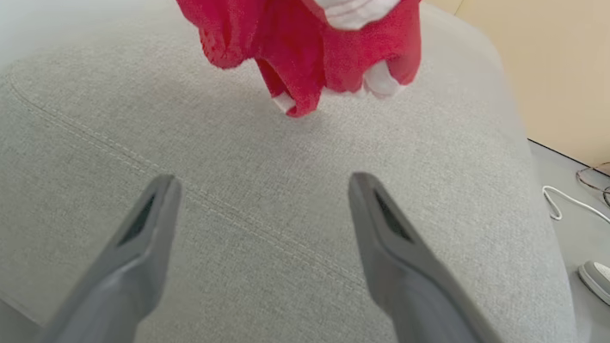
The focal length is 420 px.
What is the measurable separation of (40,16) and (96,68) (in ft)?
1.189

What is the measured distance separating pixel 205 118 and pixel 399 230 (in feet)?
0.887

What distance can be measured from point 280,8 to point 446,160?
0.227 metres

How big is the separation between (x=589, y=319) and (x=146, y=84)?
104.0 cm

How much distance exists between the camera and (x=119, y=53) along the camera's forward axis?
14.26 inches

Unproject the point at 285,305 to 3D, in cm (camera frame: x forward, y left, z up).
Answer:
(29.1, 1.4, -9.1)

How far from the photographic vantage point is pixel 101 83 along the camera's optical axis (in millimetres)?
329

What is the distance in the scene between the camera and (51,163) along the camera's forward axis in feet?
0.992

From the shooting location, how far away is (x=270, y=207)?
0.303m

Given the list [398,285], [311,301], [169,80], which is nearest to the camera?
[398,285]

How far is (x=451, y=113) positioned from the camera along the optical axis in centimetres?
49.2

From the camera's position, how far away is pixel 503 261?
342 mm

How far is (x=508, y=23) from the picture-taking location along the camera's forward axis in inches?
59.25

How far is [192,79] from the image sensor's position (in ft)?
1.192

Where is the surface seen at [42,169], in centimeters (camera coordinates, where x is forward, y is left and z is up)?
(30.4, 20.3, 0.1)

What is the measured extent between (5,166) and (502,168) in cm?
46.2

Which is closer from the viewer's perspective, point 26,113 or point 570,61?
point 26,113

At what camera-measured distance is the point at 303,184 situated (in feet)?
1.051

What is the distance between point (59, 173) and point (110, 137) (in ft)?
0.157

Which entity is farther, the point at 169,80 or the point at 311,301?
the point at 169,80

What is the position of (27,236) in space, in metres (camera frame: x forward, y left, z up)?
(0.326, 0.231, -0.055)

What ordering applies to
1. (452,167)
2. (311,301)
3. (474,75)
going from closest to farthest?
(311,301) < (452,167) < (474,75)

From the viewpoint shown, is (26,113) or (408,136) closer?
(26,113)
